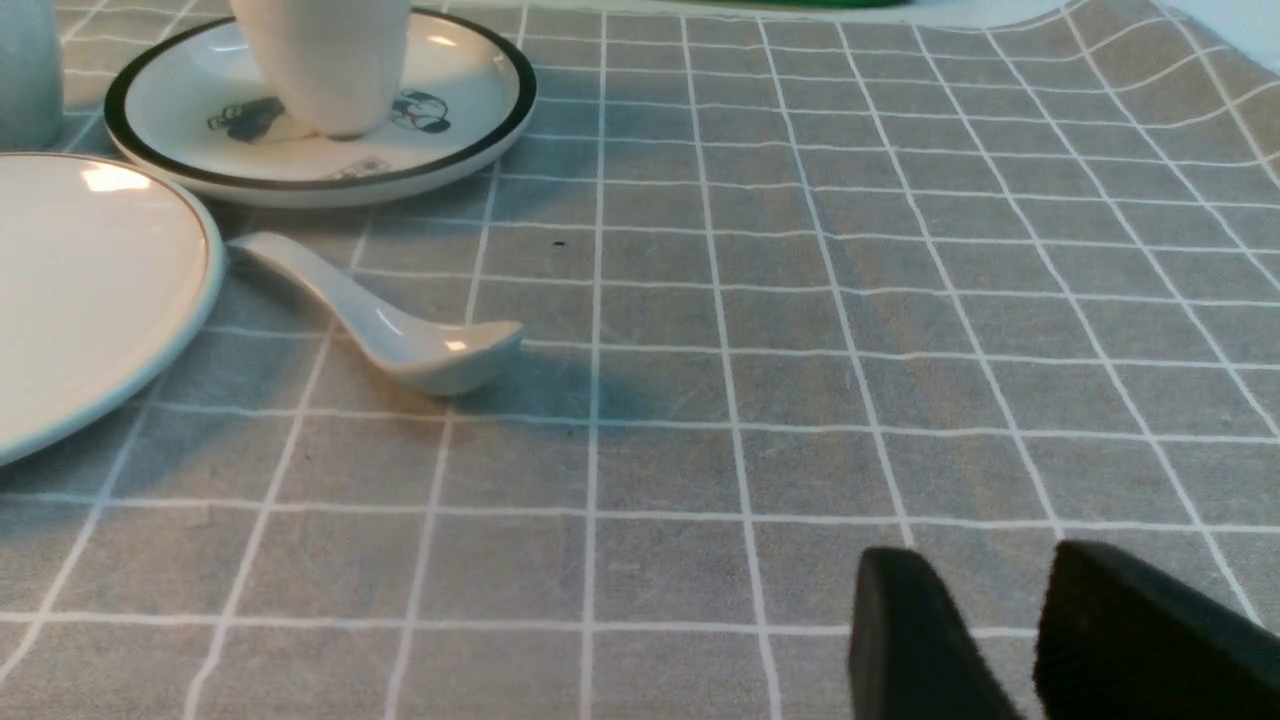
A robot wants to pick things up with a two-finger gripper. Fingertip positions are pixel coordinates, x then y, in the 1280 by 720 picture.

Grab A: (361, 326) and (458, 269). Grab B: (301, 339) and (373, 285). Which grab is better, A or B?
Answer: B

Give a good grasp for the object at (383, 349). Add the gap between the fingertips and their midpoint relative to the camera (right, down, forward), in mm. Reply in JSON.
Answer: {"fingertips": [[310, 358], [404, 300]], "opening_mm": 43, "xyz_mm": [-108, -18, 330]}

